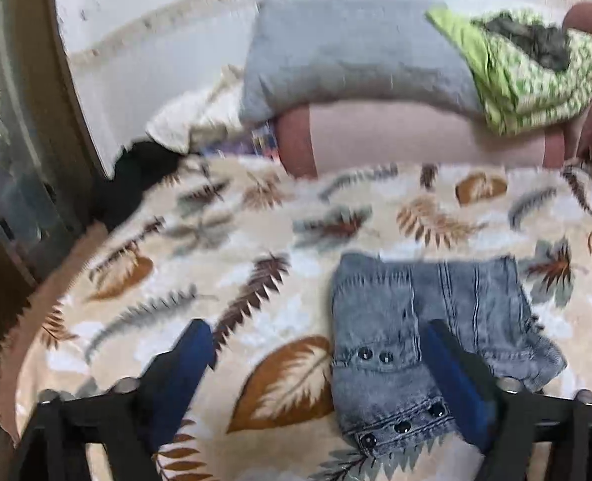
Query: Can you estimate how far the pink bolster at (x=421, y=137) is from the green patterned blanket at (x=536, y=72)?
Result: Estimated: 13.5 inches.
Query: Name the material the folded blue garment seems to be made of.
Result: Denim fabric.
Query: Check if the grey pillow at (x=346, y=52) is closer to camera than the dark garment at (x=137, y=182).
Result: yes
Query: Find the depth of the pink bolster at (x=421, y=137).
Result: Estimated at 26.1 inches.
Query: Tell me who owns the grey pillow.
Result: I can't tell who owns the pillow from a photo.
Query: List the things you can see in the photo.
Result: There is a folded blue garment on a leaf-patterned sheet, a grey pillow, a pinkish bolster, a green patterned cloth, some dark and white fabric, and two gripper fingers.
Query: I'd like the distance from the camera to the leaf-print blanket at (x=226, y=277).
Result: Depth: 18.9 inches.
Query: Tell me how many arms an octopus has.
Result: An octopus has eight arms.
